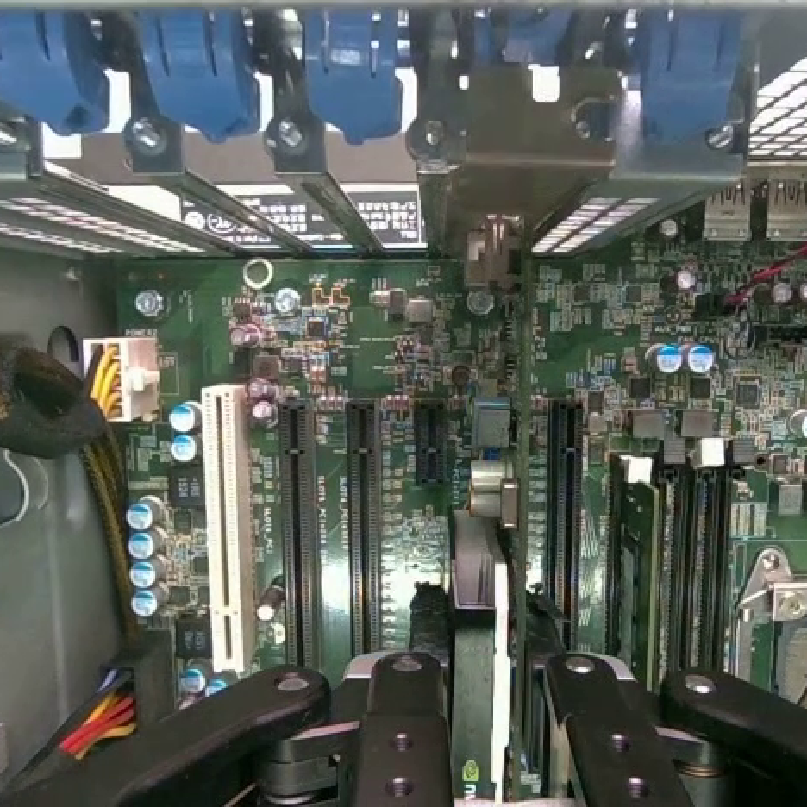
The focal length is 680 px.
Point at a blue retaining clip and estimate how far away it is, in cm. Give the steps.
Position in the image: (211, 64)
Edge pixels: (151, 82), (248, 60)
Span in pixels = √((248 - 151)² + (82 - 60)²) = 99 px
Real span ≈ 1.2 cm
Depth = focal length · real span / span in pixels = 680 · 1.2 / 99 = 8.2 cm
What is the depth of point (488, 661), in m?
0.125
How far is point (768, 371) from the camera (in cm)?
20.9
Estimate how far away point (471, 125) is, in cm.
9.6
